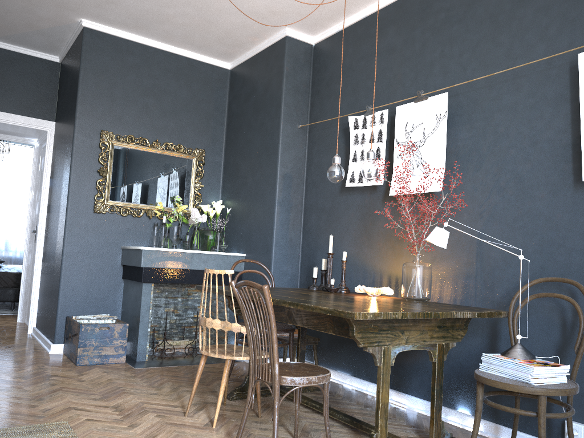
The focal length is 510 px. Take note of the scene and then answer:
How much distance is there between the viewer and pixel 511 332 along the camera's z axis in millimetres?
2595

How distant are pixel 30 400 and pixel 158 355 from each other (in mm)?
1592

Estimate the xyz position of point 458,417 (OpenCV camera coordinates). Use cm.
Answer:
(100, 114, 303)

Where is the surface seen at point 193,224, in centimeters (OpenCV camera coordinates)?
(-100, -3, 509)

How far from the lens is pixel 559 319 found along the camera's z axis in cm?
262

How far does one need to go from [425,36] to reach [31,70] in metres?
4.16

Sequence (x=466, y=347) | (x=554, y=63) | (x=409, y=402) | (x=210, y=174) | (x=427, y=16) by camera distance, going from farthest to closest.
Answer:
(x=210, y=174), (x=427, y=16), (x=409, y=402), (x=466, y=347), (x=554, y=63)

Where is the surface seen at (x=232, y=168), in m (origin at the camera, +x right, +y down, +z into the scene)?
(-0.61, -0.60, 5.19)

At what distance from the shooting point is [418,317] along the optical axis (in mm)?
2276

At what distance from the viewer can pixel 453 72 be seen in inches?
131

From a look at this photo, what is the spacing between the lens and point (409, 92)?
12.0 ft

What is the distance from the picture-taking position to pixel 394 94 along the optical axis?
12.4 ft

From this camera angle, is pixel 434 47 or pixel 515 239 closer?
pixel 515 239

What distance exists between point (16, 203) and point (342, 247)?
297 inches

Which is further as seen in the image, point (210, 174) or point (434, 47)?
point (210, 174)

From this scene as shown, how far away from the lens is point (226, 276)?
4.72 metres

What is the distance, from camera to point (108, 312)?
468 centimetres

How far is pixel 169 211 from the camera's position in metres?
5.00

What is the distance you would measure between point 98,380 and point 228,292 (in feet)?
4.46

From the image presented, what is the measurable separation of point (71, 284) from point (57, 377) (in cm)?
112

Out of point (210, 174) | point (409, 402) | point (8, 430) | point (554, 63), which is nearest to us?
point (8, 430)

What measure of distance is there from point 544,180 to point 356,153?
149 centimetres

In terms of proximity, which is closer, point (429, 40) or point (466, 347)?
point (466, 347)
